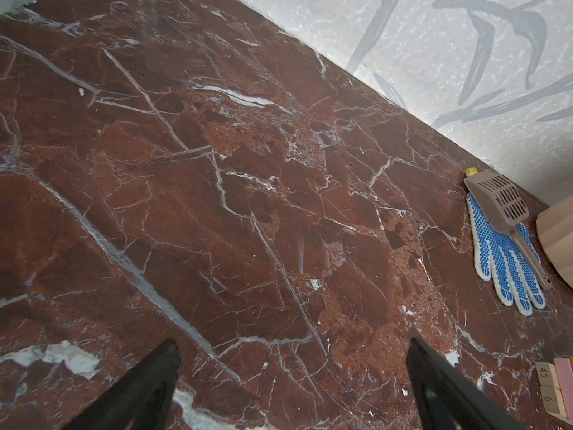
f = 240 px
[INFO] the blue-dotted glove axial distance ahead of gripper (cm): 23.1
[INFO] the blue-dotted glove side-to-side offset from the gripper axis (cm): right 31.1
